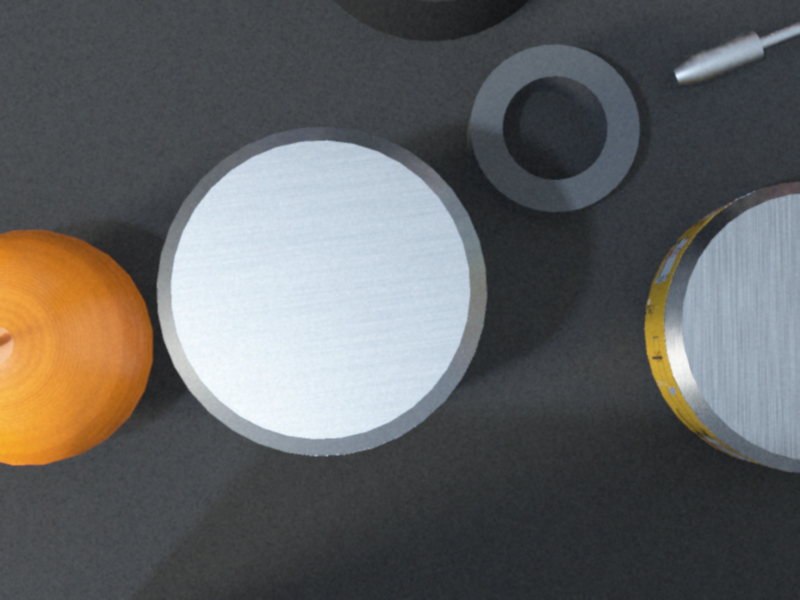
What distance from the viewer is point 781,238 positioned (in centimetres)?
32.5

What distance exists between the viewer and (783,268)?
1.064ft

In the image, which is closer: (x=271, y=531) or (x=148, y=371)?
(x=148, y=371)

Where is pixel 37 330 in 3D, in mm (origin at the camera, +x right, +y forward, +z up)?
(-96, 297, -8)

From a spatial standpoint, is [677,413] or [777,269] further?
[677,413]

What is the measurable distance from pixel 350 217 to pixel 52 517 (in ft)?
0.551

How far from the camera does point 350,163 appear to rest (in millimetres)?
250

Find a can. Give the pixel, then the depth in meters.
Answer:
[321, 291], 0.249 meters

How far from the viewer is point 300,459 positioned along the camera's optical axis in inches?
14.01

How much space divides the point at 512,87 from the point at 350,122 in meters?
0.054

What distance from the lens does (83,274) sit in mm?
308

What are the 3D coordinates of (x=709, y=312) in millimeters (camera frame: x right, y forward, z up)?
(89, 323, -4)

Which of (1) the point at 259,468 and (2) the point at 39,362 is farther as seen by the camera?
(1) the point at 259,468

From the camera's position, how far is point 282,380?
24.7cm

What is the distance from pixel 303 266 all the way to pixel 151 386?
127 mm

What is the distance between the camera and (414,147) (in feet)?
1.186

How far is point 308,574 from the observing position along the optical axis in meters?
0.354

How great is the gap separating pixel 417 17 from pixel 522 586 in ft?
0.586
